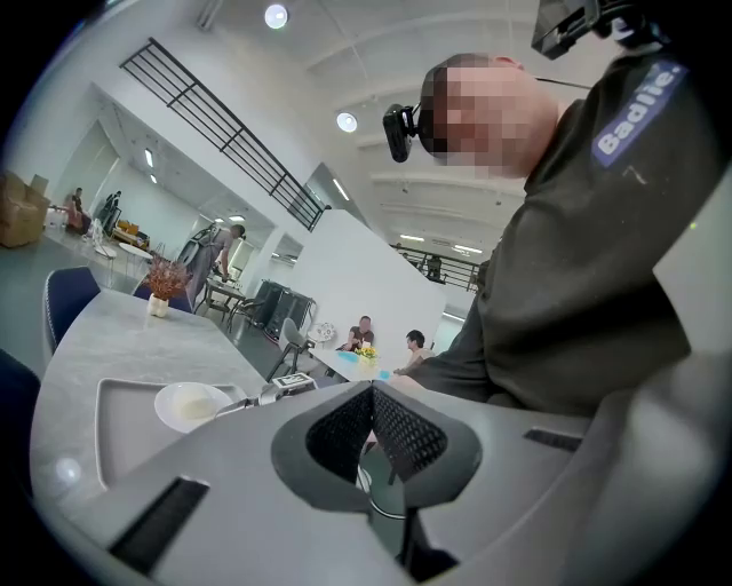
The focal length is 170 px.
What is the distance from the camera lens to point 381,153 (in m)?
4.384

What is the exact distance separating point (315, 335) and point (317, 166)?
450.9 centimetres

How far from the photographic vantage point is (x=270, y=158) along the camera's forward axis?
9.918 feet

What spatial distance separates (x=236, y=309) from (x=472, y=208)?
6477 mm

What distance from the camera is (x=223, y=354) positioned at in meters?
0.569

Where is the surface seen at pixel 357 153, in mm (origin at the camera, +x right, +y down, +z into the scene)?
(-369, -4543, 4683)

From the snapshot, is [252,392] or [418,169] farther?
[418,169]

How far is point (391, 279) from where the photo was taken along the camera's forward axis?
3.147 metres

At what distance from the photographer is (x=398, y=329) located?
283.1 centimetres

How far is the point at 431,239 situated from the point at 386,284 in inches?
191.94

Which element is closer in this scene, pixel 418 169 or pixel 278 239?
pixel 278 239

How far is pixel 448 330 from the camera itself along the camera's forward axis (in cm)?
463.2

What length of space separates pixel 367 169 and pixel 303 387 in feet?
21.584

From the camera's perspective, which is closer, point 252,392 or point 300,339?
point 252,392

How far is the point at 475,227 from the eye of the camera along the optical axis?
16.909 ft

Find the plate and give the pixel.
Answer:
[189, 404]

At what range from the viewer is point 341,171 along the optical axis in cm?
456.2

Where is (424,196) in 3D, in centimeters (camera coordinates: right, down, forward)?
(184.0, -321.7, 508.4)
